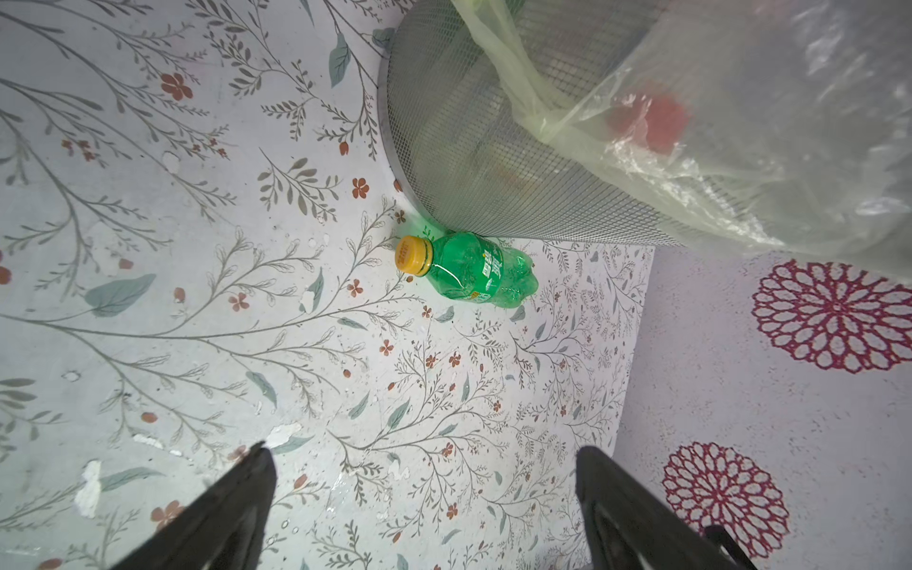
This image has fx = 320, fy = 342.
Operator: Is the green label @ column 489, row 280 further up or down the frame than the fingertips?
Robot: Up.
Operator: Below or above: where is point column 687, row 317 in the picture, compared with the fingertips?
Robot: Above.
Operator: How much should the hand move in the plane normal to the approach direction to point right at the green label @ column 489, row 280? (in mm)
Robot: Right by 51mm; down by 41mm.
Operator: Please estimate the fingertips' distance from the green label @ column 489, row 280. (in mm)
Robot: 208mm.
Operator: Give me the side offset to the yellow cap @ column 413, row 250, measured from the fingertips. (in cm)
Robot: Left by 1.7cm.
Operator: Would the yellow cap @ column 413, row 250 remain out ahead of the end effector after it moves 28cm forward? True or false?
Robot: False.
